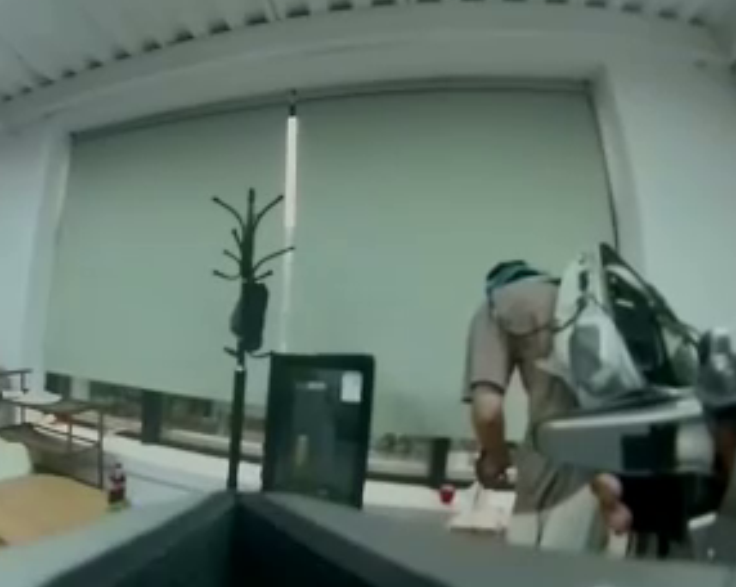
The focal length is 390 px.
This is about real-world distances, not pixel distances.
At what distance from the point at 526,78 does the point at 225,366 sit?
87.70 inches

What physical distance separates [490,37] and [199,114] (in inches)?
64.47

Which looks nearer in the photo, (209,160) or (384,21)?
(384,21)

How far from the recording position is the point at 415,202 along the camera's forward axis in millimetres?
1990

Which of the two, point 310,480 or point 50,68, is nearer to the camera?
point 310,480

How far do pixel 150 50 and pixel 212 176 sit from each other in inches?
34.96

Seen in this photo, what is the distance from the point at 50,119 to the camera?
1906 mm

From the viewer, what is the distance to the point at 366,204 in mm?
1993

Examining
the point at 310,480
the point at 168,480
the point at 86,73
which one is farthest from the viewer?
the point at 86,73

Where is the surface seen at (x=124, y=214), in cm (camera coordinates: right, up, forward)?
(-142.8, 50.0, 200.4)

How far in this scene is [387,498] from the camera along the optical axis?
1.652 m

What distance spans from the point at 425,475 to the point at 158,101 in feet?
8.491

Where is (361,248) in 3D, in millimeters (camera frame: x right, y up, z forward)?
(-28, 221, 1967)

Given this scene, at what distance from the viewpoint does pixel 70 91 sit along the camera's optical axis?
182.1 cm

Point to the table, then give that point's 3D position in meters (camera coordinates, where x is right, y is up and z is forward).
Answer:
[42, 508], at (-0.961, -0.708, 0.830)

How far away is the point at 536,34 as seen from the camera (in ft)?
5.821

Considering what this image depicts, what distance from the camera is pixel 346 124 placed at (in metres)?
2.043

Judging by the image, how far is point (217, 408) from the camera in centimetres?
202.1
